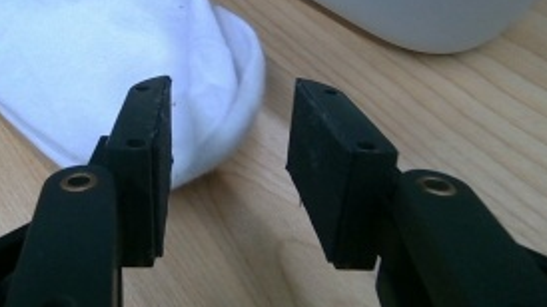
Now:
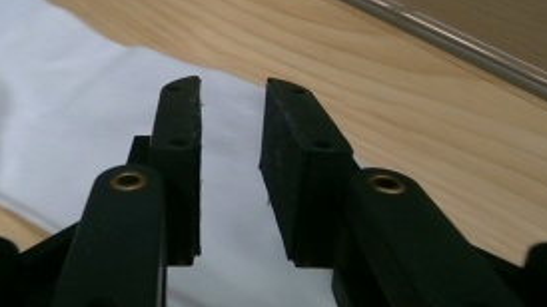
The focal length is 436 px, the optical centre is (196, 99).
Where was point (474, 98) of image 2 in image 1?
out of view
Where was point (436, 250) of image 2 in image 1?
on the gripper
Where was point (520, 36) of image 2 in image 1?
out of view
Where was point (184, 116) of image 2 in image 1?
on the gripper
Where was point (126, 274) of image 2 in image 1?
on the gripper
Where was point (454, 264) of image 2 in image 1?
on the gripper
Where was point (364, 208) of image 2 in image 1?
on the gripper
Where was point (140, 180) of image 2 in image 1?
on the gripper
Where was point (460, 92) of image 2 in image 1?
out of view
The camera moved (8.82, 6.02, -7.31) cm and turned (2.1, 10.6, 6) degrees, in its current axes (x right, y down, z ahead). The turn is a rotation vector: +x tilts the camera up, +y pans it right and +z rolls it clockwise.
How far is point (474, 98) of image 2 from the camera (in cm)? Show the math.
Match in image 1: out of view, so can't triangulate
Depth ≈ 18.9 cm
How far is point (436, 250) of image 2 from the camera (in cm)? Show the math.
Match in image 1: it moves with the camera, so can't triangulate
Depth ≈ 5.6 cm
